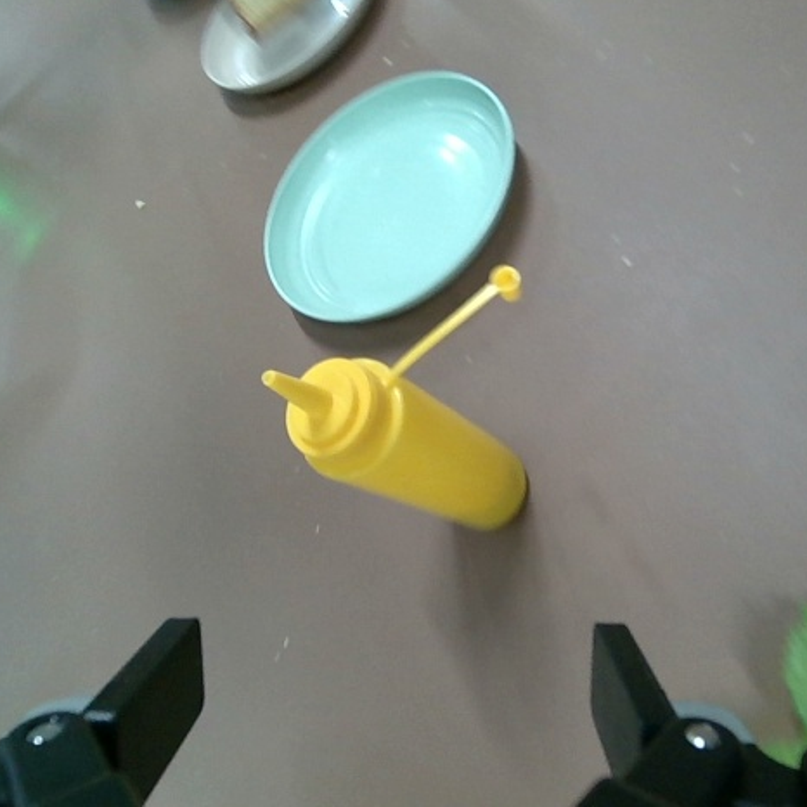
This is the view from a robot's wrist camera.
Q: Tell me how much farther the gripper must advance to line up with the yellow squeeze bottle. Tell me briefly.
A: 74 mm more.
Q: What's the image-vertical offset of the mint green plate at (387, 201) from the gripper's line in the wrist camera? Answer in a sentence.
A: I'd say 160 mm up.
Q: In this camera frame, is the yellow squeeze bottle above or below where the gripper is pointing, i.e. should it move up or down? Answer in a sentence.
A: Camera frame says up.
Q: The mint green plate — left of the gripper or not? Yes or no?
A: Yes
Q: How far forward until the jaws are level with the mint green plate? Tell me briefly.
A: Estimated 339 mm.
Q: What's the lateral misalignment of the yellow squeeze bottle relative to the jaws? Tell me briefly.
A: 17 mm to the left, approximately.
